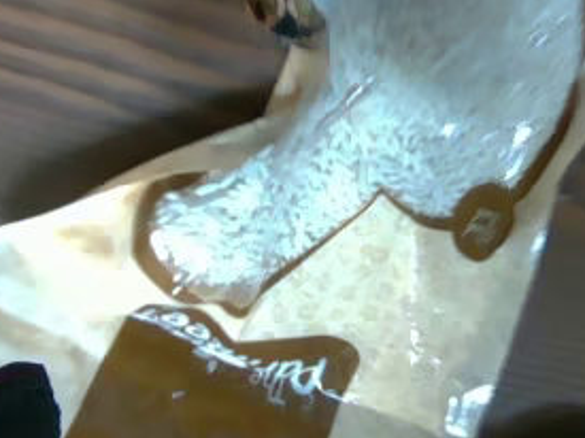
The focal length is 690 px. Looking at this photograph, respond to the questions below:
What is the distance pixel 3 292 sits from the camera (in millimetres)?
190

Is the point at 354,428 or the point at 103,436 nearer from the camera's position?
the point at 103,436

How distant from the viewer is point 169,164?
18.3 cm

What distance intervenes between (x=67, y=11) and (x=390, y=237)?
111 mm

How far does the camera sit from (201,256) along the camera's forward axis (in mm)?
182

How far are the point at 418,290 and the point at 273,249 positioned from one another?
4.5 centimetres

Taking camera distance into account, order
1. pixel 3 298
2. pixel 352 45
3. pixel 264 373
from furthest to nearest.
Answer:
pixel 264 373
pixel 3 298
pixel 352 45

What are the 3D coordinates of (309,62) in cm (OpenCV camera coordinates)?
(0.5, -4.0, 17.3)

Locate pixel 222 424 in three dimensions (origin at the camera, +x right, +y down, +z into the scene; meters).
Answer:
(-0.019, 0.058, 0.206)

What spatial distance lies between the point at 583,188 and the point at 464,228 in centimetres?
4.6

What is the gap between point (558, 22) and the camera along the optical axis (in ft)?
0.571

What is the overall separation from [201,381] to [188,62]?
9.2 cm

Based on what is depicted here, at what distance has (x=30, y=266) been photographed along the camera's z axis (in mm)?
191

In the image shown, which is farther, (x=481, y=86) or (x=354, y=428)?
(x=354, y=428)

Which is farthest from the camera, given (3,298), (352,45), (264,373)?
(264,373)

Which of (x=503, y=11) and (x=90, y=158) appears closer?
(x=503, y=11)

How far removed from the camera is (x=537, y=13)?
17.1 cm

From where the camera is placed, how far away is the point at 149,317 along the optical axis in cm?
20.2

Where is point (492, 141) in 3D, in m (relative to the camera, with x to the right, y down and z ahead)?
(0.057, -0.022, 0.189)

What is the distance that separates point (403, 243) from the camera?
7.61 inches

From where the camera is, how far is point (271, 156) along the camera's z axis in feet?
0.582

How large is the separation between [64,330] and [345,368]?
0.264ft

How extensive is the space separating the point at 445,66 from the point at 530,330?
0.099 m
